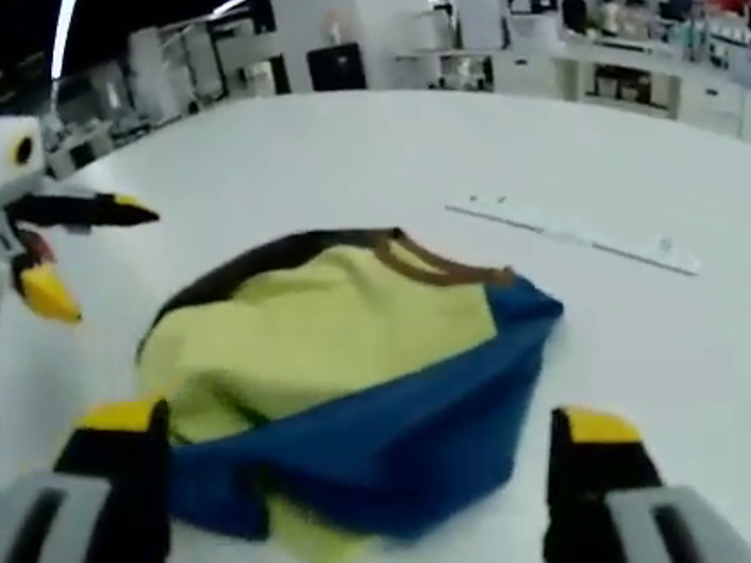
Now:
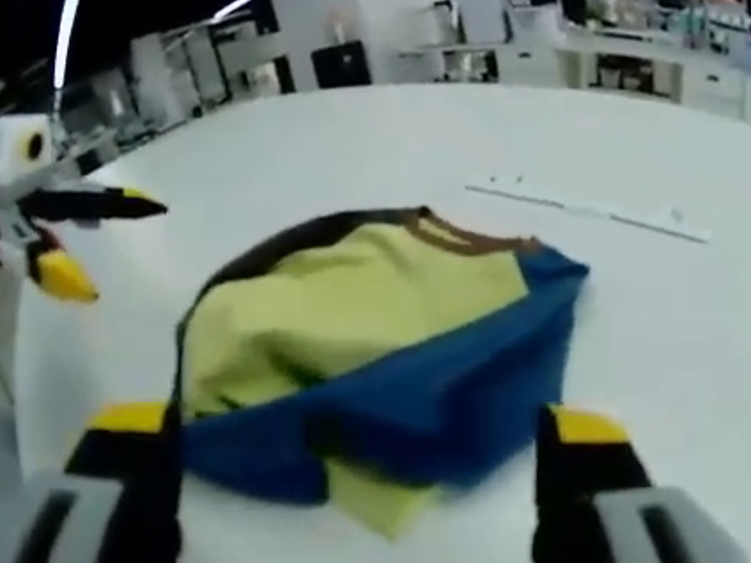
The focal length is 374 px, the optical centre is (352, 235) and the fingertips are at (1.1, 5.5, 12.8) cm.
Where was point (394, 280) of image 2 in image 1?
[358, 310]
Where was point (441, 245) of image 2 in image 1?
[409, 273]
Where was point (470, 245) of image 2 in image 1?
[440, 274]
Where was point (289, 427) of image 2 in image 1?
[237, 466]
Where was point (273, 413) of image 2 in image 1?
[222, 451]
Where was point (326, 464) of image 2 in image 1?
[268, 505]
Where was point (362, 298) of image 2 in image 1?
[323, 329]
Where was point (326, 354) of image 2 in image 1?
[273, 396]
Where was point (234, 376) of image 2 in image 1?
[183, 410]
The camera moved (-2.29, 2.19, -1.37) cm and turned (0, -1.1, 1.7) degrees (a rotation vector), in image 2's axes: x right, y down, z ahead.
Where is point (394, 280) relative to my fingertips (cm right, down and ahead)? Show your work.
Match in image 1: (358, 310)
Lens distortion: small
With the camera's turn undone = (358, 310) rotated by (0, 1.1, -1.7) degrees = (367, 310)
Shift in y = 310 - 280 = 30 px
Pixels from centre = 310 - 235 = 75 px
Depth = (focal length * move down - pixels from centre * move ahead) / shift = (374 * 2.19 - 75 * (-1.37)) / 30 = (819.06 - (-102.75)) / 30 = 921.81 / 30 = 30.7 cm
Right of the camera = (x - centre x) * depth / focal length = (394 - 352) * 30.7 / 374 = 3.4 cm
Down from the camera = (y - centre y) * depth / focal length = (280 - 235) * 30.7 / 374 = 3.7 cm
Offset = (right, down, depth) - fingertips = (3.4, 3.7, 30.7) - (1.1, 5.5, 12.8) = (2.3, -1.8, 17.9) cm
Between the fingers? no
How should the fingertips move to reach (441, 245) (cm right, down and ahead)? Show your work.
Match in image 1: (409, 273)
Lens distortion: small
With the camera's turn undone = (409, 273) rotated by (0, 1.1, -1.7) degrees = (417, 271)
Shift in y = 271 - 245 = 26 px
Pixels from centre = 271 - 235 = 36 px
Depth = (focal length * move down - pixels from centre * move ahead) / shift = (374 * 2.19 - 36 * (-1.37)) / 26 = (819.06 - (-49.32)) / 26 = 868.38 / 26 = 33.4 cm
Right of the camera: about 8.2 cm
Down from the camera: about 0.9 cm
Offset = (right, down, depth) - fingertips = (8.2, 0.9, 33.4) - (1.1, 5.5, 12.8) = (7.1, -4.6, 20.6) cm
Between the fingers? no
